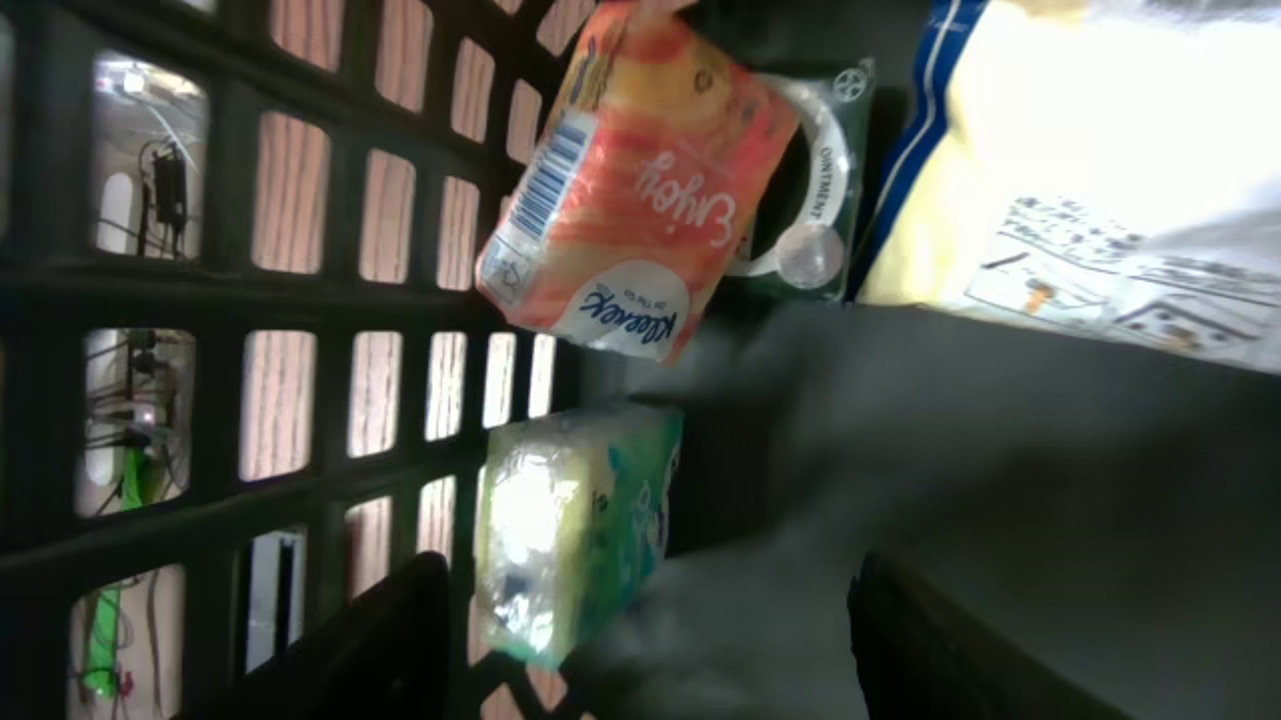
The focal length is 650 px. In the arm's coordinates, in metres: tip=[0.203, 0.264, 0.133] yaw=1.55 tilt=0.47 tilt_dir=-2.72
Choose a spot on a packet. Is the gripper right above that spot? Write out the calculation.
Packet: at (607, 257)
Going straight down, the gripper lands at: (720, 456)
Offset right in the image ≈ -0.020 m
Offset up in the image ≈ 0.056 m
Image right, in the arm's axes = (cos(yaw), sin(yaw)) = (cos(1.55), sin(1.55)) = (0.021, 1.000)
Image up, in the arm's axes = (-sin(yaw), cos(yaw)) = (-1.000, 0.021)
Move = offset right × image right + offset up × image up = -0.020 × (0.021, 1.000) + 0.056 × (-1.000, 0.021) = (-0.056, -0.019) m
Target = tip + move = (0.203, 0.264) + (-0.056, -0.019) = (0.147, 0.245) m
Length of the move = √((-0.056)² + (-0.019)²) = 0.059 m
Lined up (within 0.02 m)? 0.059 ≥ 0.02, so no
